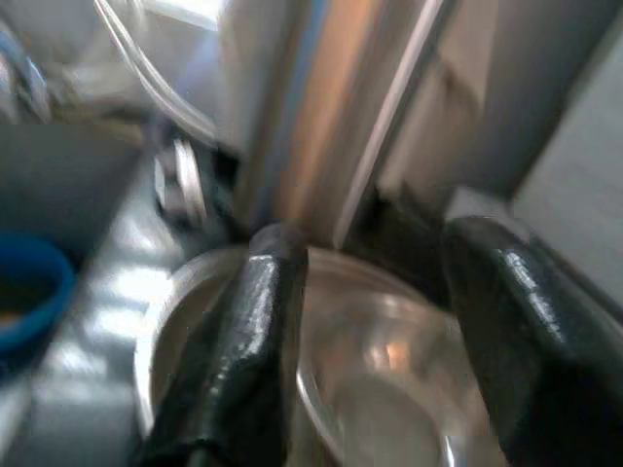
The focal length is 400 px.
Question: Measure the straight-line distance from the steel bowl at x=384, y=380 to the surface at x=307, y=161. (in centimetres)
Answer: About 15.5 centimetres

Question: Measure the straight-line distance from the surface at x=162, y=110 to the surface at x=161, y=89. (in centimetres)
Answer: About 2.9 centimetres

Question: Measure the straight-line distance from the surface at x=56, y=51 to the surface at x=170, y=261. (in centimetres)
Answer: About 31.3 centimetres

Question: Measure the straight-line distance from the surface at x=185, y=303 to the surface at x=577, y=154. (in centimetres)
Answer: About 40.9 centimetres

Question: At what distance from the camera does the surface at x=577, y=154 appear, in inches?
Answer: About 15.6 inches

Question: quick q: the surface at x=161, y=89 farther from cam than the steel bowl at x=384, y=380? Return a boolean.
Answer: True

